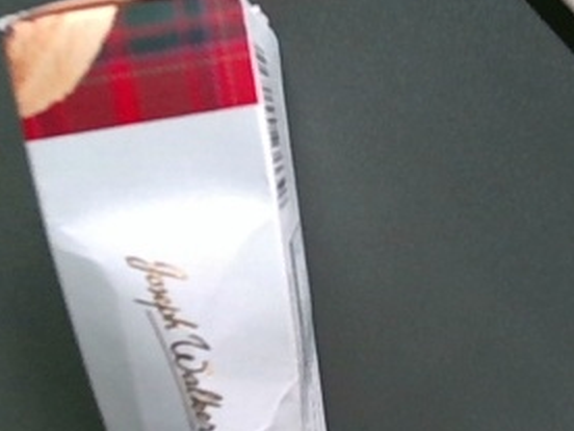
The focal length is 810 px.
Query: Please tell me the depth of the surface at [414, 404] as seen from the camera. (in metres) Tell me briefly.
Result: The range from the camera to the surface at [414, 404] is 0.219 metres.
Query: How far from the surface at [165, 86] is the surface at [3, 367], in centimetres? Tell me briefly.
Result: The straight-line distance between the surface at [3, 367] and the surface at [165, 86] is 12.2 centimetres.
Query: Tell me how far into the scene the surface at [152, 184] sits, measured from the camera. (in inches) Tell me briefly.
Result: The depth of the surface at [152, 184] is 5.5 inches.
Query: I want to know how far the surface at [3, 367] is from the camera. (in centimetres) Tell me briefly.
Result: The camera sees the surface at [3, 367] at a depth of 22.6 centimetres.
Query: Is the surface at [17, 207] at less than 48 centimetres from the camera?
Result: yes
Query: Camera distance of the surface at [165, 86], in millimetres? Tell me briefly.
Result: From the lens, the surface at [165, 86] is about 139 millimetres away.
